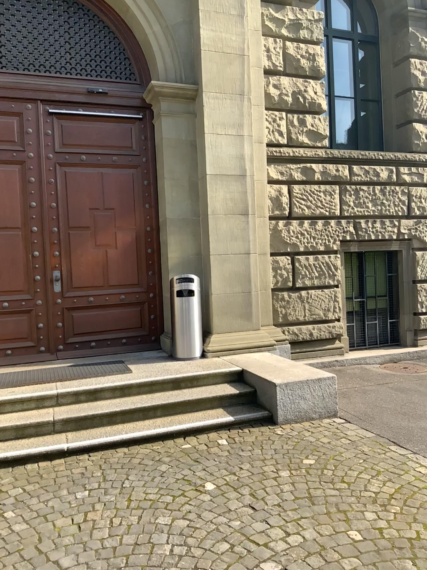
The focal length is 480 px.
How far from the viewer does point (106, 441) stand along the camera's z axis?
4.07 m

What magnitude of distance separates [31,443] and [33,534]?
4.20 ft

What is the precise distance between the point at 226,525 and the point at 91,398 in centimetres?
232

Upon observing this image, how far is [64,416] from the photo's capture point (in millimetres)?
4418

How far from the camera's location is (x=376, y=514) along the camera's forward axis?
2.85 meters

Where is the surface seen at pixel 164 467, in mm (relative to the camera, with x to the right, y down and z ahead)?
(-367, 1441, 3631)

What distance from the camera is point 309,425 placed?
4492 millimetres

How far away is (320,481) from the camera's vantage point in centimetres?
331

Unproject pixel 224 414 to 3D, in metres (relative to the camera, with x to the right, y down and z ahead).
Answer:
(0.12, 1.31, 4.59)

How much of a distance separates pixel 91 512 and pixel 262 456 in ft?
4.54

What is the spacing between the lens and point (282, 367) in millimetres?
4973

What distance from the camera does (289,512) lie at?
293cm

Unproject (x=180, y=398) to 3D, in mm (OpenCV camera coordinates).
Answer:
(-328, 1209, 4801)

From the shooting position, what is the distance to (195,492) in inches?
127

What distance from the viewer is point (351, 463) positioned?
3.58 m
